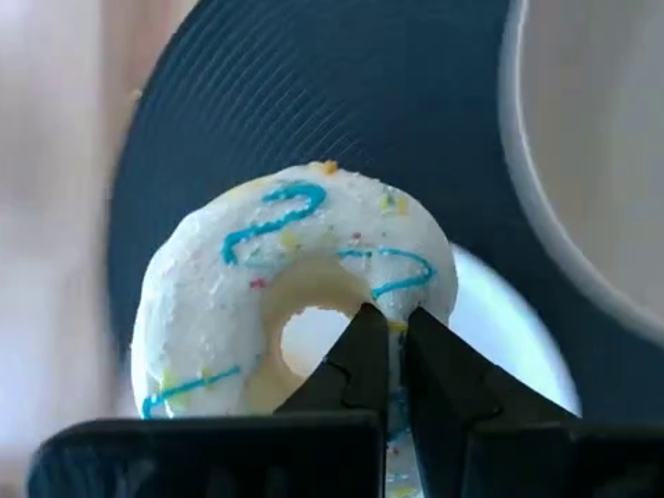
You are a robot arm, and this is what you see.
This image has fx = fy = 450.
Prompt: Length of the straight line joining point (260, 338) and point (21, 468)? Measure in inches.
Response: 10.5

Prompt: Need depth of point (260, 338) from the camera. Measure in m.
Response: 0.101

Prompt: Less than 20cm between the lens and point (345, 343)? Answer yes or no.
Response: Yes.

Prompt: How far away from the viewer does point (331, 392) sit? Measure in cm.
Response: 6.5

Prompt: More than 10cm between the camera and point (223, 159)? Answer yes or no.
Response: Yes.

